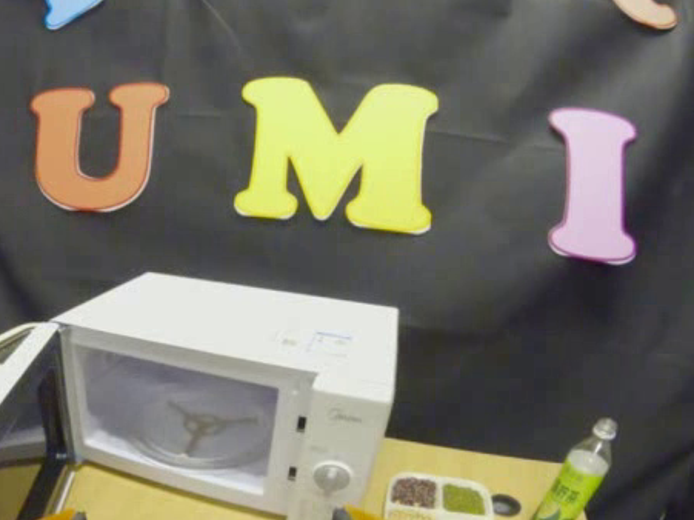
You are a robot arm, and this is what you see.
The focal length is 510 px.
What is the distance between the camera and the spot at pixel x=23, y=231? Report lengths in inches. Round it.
36
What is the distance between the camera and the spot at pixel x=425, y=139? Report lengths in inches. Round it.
34
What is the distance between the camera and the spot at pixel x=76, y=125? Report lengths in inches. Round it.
34
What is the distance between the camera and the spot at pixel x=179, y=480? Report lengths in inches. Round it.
22
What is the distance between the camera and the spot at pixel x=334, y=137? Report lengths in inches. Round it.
35
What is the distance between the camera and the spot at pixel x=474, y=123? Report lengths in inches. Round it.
33
